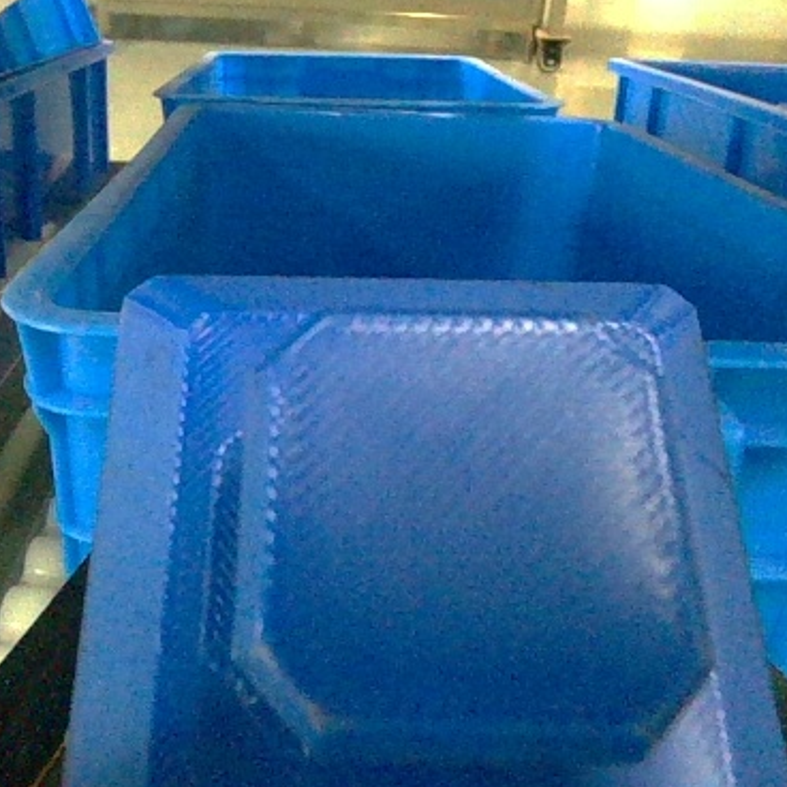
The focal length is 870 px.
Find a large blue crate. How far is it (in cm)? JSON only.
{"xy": [373, 495], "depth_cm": 6.5}
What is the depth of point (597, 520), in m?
0.064
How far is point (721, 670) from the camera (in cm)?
6.1
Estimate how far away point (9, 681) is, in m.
0.069
